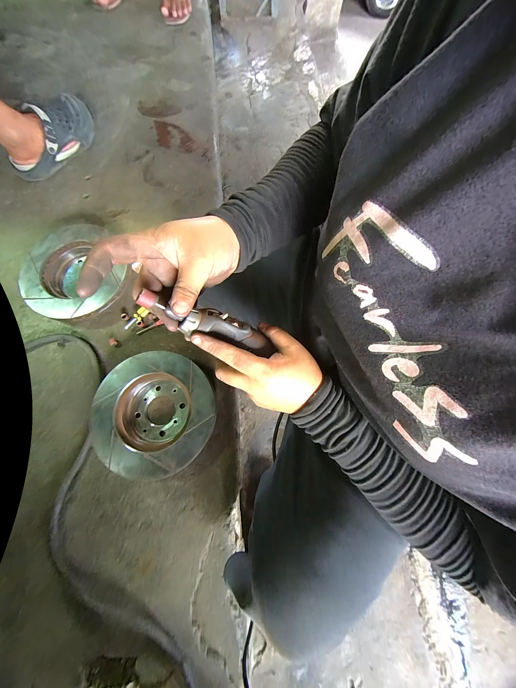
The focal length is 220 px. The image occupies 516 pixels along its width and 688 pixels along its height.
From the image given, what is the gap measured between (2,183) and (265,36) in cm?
154.6

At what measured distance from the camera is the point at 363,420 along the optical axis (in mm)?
229

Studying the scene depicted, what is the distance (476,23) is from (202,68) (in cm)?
117.2

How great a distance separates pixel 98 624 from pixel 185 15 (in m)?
1.866

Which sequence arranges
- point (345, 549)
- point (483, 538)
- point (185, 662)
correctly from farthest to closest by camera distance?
1. point (185, 662)
2. point (345, 549)
3. point (483, 538)

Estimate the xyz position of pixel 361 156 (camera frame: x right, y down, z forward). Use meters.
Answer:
(0.074, -0.134, 0.157)

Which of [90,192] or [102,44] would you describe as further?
[102,44]

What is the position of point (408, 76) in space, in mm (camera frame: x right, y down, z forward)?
(84, -150, 123)

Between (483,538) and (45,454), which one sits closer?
(483,538)

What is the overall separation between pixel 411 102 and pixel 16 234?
3.081ft

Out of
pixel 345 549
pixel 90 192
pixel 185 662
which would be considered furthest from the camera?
pixel 90 192

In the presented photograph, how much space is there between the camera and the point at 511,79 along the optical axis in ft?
0.314

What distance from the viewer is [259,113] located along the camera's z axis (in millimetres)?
1097

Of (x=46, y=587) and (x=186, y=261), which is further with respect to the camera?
(x=46, y=587)

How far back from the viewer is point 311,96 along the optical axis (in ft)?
3.592

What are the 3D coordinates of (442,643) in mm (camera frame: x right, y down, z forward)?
(501, 813, 596)

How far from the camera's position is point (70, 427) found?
49.7 centimetres

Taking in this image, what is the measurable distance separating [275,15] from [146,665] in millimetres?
2548

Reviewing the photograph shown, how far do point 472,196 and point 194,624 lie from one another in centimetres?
71.4

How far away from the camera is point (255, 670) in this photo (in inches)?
21.56

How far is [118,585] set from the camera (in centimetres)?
42.3

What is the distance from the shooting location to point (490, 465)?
12.7cm

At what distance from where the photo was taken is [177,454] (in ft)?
1.451
